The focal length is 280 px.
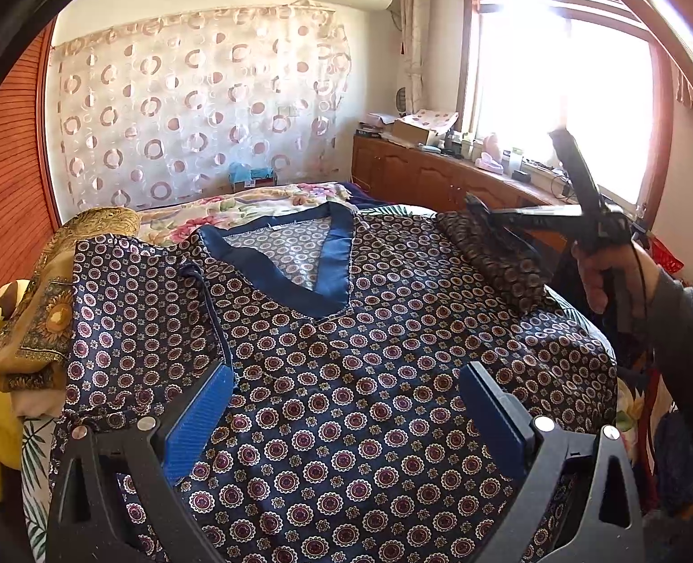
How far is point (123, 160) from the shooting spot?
1241 mm

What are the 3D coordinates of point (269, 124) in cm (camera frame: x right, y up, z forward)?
(-52.8, 108.5, 166.1)

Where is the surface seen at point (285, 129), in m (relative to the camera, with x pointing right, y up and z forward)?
(-0.421, 1.073, 1.728)

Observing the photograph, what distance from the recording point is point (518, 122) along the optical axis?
130.3 cm

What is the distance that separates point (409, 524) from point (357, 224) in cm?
36.9

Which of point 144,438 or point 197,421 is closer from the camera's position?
point 144,438

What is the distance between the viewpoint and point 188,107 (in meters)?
1.314

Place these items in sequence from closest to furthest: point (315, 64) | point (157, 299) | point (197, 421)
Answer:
1. point (197, 421)
2. point (157, 299)
3. point (315, 64)

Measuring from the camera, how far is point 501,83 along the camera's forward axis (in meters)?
1.282

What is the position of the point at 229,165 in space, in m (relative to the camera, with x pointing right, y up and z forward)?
(-0.801, 0.803, 1.684)

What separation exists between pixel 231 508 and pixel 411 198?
178.7 cm

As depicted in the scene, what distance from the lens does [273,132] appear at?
1.703 metres

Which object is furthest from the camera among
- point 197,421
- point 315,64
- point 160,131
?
point 315,64

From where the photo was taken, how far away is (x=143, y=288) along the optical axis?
0.231m

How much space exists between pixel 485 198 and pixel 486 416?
4.679 ft

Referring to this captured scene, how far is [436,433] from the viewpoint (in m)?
0.166

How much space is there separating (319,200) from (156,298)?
3.449 ft

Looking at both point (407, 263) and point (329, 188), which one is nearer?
point (407, 263)

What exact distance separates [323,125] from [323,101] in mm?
196

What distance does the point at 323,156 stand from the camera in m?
1.966

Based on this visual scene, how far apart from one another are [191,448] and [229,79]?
2.003 m

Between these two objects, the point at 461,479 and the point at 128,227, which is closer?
the point at 461,479

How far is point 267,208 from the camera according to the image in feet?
3.597
